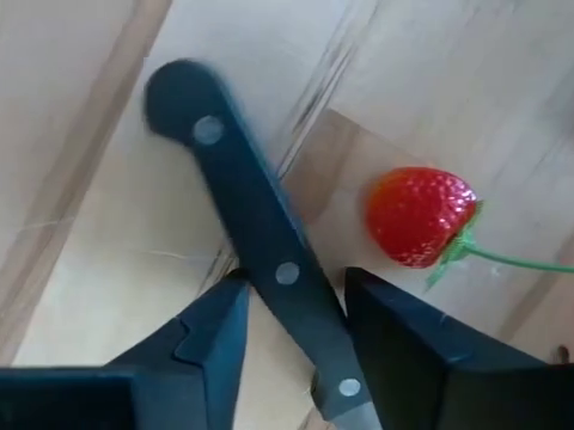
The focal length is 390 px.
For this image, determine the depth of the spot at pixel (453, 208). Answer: The spot at pixel (453, 208) has a depth from the camera of 0.09 metres.
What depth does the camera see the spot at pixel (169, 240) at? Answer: The depth of the spot at pixel (169, 240) is 0.10 metres.
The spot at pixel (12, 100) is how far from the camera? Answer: Relative to the camera, the spot at pixel (12, 100) sits at a depth of 0.08 metres.
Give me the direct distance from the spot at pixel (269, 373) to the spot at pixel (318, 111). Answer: Taking depth into account, the spot at pixel (269, 373) and the spot at pixel (318, 111) are 0.07 metres apart.
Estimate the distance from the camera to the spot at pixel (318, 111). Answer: The camera sees the spot at pixel (318, 111) at a depth of 0.09 metres.
